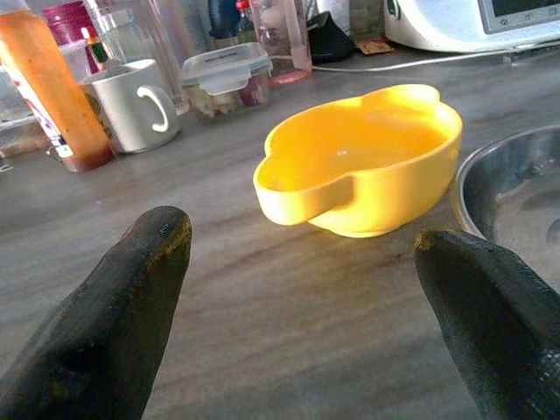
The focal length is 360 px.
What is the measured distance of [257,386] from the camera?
0.139 metres

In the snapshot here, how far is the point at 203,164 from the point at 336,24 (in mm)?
373

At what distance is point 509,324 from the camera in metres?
0.063

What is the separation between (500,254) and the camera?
0.244 feet

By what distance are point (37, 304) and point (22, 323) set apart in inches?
0.50

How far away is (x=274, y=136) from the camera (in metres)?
0.206

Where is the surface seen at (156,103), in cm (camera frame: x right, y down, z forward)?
(-13.5, -11.2, 37.2)

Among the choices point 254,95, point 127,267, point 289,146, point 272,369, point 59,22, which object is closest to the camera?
point 127,267

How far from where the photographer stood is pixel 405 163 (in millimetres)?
148

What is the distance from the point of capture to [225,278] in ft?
0.631

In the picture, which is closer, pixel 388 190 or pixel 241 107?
pixel 388 190

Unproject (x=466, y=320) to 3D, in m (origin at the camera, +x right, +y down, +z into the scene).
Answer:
(0.041, 0.025, 0.077)

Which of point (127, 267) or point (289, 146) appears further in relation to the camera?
point (289, 146)

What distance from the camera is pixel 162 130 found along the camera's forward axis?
1.262 feet

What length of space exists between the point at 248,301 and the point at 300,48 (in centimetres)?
44.1

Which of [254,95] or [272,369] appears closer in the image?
[272,369]

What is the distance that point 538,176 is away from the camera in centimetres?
18.0

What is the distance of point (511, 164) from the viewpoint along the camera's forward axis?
182mm

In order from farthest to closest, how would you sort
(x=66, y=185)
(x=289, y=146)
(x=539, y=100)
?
(x=66, y=185)
(x=539, y=100)
(x=289, y=146)

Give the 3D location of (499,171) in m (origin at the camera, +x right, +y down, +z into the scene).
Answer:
(0.112, -0.020, 0.181)

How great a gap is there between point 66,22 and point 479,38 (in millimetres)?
529

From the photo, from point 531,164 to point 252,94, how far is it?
1.013 ft

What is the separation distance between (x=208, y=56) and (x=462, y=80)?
303 millimetres
